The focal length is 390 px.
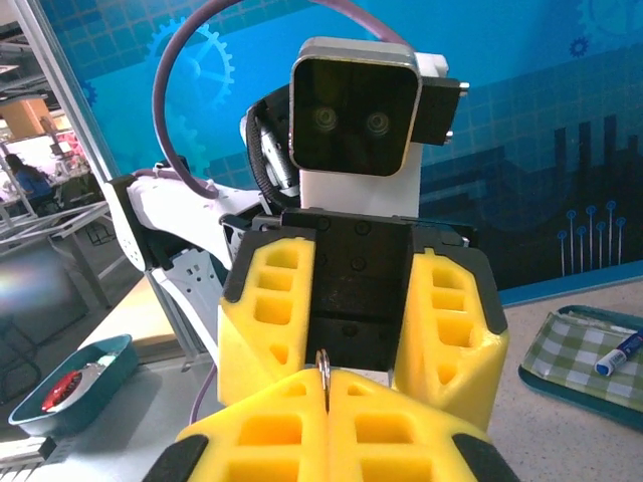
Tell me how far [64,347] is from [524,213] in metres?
3.063

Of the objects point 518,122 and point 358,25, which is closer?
point 358,25

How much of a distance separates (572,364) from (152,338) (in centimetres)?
85.7

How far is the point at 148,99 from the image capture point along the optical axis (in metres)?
0.694

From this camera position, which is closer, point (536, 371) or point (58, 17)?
point (536, 371)

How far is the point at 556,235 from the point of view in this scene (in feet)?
2.546

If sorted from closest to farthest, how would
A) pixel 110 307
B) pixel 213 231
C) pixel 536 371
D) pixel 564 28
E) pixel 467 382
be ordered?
pixel 467 382 < pixel 213 231 < pixel 536 371 < pixel 564 28 < pixel 110 307

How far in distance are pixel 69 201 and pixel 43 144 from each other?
62.9cm

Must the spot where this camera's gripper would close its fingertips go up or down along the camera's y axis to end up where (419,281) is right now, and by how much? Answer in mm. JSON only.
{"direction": "up", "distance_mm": 23}

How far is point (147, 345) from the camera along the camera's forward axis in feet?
3.059

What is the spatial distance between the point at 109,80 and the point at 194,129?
0.165m

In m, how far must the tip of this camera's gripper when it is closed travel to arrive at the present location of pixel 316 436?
0.031

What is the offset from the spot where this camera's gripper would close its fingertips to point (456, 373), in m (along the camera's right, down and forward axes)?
(0.032, -0.002, 0.006)

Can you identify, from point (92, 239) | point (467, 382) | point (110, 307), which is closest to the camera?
point (467, 382)

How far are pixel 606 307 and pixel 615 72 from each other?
1.320 ft

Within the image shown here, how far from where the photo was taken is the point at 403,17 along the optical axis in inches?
24.81

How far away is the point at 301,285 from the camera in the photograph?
121mm

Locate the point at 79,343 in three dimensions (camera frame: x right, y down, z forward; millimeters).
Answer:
(-1713, 697, 2745)

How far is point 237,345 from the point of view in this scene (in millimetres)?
105

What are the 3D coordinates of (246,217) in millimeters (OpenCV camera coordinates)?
(-64, -23, 333)

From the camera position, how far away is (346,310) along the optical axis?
0.166m

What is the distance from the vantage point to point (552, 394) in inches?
21.61

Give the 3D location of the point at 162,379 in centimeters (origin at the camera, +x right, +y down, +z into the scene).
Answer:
(-34.6, 28.8, 84.1)

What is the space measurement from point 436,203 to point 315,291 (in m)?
0.637

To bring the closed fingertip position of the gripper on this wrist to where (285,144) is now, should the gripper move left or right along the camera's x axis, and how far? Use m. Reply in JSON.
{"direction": "left", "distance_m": 0.023}

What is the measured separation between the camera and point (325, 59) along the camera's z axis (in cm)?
12.8

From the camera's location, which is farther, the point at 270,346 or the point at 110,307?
the point at 110,307
